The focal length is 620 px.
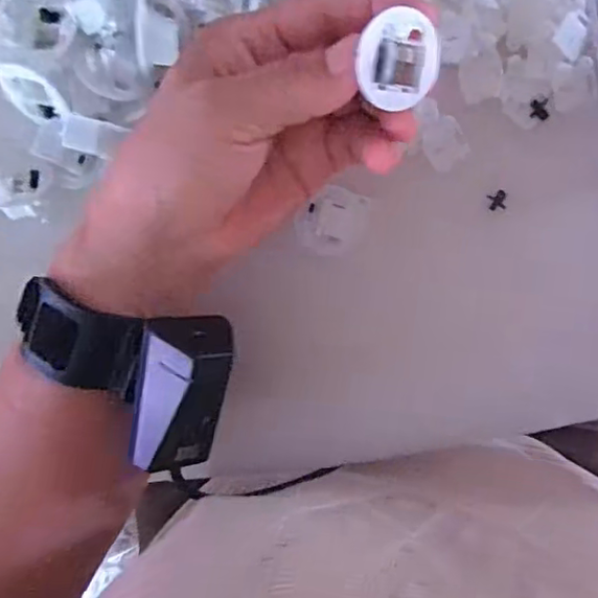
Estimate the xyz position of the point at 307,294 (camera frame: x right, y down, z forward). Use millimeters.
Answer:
(8, 0, 316)

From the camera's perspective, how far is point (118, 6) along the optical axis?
1.025 feet

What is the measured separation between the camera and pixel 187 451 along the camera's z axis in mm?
273

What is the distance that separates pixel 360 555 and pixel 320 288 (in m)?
0.143

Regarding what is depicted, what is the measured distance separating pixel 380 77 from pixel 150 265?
0.115m

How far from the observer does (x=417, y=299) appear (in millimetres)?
314

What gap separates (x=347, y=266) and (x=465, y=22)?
0.405ft

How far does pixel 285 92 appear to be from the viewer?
23.6 cm

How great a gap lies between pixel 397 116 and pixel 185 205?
87 mm

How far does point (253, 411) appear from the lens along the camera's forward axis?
328 mm

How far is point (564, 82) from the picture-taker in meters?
0.287

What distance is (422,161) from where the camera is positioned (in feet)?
0.975

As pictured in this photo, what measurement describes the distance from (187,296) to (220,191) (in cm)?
5.3

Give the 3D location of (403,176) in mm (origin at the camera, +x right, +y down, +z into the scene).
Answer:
(53, -56, 299)

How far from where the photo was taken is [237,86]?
0.235 meters

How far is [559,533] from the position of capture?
0.221 metres

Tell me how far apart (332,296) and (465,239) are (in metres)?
0.072

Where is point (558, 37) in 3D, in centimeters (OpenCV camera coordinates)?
(12.3, -11.9, 28.6)
